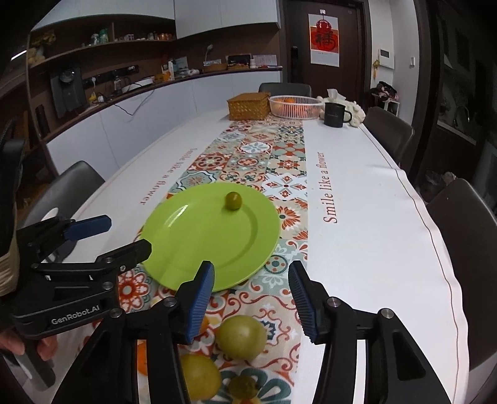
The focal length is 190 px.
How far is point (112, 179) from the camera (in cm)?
47.8
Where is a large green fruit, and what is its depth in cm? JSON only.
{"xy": [241, 337], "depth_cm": 14.4}
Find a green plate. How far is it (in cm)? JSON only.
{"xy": [186, 245], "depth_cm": 27.2}
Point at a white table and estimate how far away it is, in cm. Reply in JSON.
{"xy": [373, 224], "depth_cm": 28.3}
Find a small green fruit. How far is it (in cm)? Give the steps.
Location: (234, 200)
Opposite edges: (233, 191), (233, 211)
Apparent span = 211 - 191 = 20 px
True span ~ 3.2 cm
Depth = focal length * true span / apparent span = 190 * 3.2 / 20 = 30.4 cm
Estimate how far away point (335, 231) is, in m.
0.280
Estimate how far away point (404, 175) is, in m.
0.387
